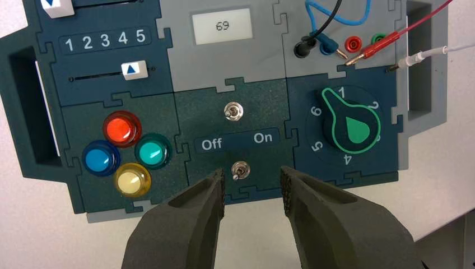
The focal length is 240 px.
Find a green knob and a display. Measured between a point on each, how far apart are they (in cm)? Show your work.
Green knob: at (349, 126), depth ≈ 20.3 cm
Display: at (223, 26), depth ≈ 20.6 cm
Gap across the image ≈ 13.7 cm
Depth gap = 20.6 − 20.3 = 0.3 cm
Straight-line distance = √(gap across the image² + depth gap²) = √(13.7² + 0.3²) = 13.7 cm
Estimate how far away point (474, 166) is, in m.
0.325
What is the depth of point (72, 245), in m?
0.319
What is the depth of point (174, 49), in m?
0.206
